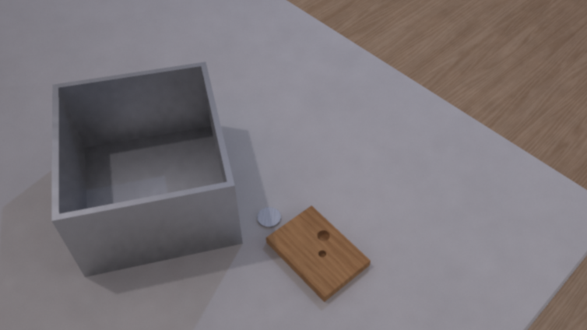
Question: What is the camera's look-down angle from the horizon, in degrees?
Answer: 50

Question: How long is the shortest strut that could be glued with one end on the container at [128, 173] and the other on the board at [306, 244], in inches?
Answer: 0.8

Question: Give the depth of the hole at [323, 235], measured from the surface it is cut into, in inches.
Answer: 0.2

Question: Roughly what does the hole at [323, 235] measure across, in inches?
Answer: 0.4

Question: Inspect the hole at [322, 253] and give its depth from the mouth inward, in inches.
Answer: 0.2

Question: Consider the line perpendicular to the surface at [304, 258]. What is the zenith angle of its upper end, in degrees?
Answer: 0

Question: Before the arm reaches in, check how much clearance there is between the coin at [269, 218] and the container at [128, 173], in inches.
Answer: 0.7

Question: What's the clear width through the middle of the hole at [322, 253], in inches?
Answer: 0.3

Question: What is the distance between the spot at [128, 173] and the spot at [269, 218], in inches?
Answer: 5.5

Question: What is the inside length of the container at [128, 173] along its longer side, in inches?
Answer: 5.3

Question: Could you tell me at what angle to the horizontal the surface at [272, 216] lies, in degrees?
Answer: 0

